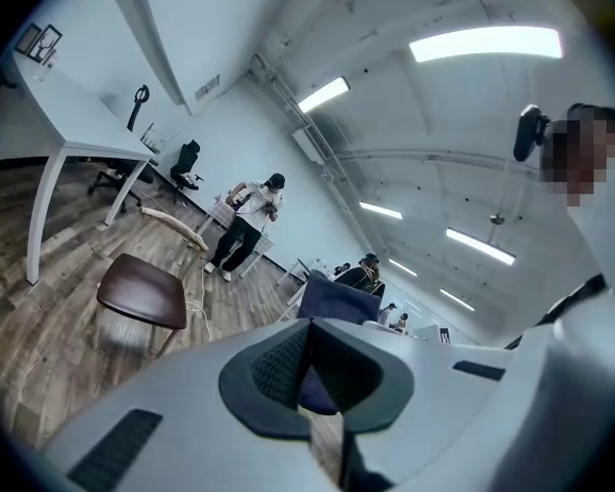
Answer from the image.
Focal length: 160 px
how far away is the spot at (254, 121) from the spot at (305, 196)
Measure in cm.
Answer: 227.9
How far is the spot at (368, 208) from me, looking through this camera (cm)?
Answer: 368.6
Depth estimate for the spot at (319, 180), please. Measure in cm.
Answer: 435.0
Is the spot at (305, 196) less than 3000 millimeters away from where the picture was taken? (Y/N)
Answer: N
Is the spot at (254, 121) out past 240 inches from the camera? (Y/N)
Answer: N
